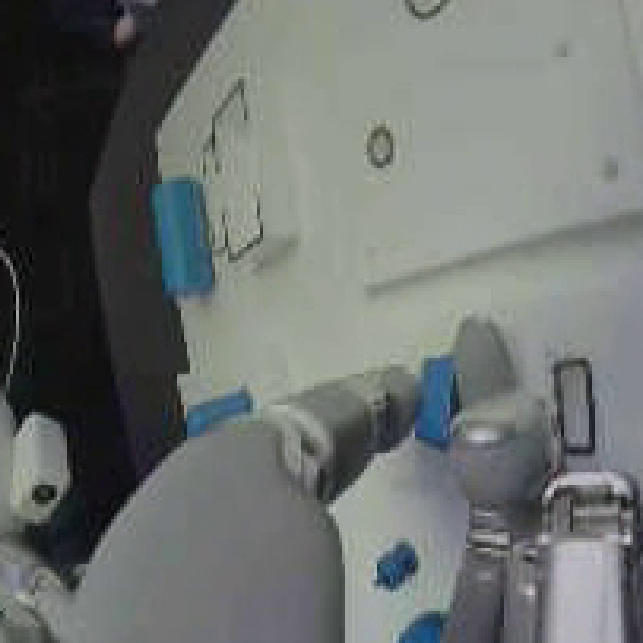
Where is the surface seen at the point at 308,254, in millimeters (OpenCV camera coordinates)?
(-6, -25, 206)

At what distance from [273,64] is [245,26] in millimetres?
46

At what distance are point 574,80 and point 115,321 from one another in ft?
1.888

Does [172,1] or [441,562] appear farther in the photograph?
[172,1]

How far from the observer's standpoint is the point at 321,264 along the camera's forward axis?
19.9cm

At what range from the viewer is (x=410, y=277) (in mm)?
160

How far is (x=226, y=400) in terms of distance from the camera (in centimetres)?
23.6

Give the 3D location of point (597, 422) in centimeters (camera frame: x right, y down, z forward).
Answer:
(7.7, 2.1, 10.3)

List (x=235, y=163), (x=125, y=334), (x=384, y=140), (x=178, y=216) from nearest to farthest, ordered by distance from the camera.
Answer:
1. (x=384, y=140)
2. (x=235, y=163)
3. (x=178, y=216)
4. (x=125, y=334)

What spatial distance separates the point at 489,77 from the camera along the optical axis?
0.121m

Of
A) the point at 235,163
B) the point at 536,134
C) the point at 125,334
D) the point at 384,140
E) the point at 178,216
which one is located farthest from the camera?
the point at 125,334

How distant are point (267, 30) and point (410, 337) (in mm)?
158

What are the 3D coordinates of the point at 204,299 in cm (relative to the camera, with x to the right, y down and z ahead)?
(-8.3, -1.4, 30.8)

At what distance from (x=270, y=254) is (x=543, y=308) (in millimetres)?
147

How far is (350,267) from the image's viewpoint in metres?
0.184

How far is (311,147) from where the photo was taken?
0.195m

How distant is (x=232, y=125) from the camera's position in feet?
0.720

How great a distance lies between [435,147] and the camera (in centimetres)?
13.9

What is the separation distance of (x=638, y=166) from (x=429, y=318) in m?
0.083

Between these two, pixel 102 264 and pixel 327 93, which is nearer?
pixel 327 93

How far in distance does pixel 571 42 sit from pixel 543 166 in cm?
3.0

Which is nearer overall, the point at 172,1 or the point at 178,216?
the point at 178,216

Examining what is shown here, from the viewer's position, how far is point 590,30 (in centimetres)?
9.5
